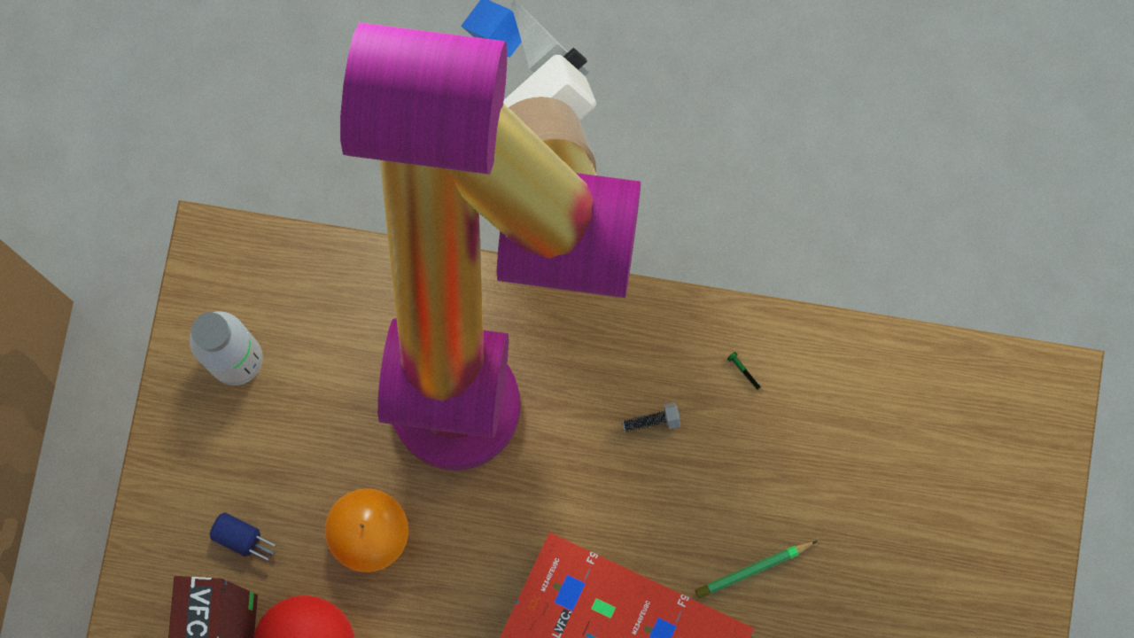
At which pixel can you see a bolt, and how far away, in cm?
[743, 369], 184.0 cm

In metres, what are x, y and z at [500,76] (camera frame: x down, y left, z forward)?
(-0.149, 0.041, 1.336)

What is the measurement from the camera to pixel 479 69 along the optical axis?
1303 mm

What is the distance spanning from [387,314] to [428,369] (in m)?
0.253

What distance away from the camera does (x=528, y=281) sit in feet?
4.935

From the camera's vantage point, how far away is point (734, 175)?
2.596 m

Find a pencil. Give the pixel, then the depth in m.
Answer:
(751, 570), 1.806 m

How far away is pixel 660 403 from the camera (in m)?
1.843

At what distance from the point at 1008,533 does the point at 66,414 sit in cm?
121.0

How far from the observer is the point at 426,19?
2.641 m

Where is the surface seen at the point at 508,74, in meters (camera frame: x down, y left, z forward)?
(-0.295, 0.070, 2.625)

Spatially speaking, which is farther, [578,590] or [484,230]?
[484,230]

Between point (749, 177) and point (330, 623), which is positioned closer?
point (330, 623)

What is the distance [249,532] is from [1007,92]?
121.8 centimetres

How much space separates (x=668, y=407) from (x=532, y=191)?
0.456 m

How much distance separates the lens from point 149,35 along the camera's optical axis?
2.643 meters

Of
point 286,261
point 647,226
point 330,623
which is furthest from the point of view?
point 647,226

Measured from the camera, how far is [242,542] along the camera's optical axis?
179.9 centimetres

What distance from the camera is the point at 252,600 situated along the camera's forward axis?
179.2 centimetres
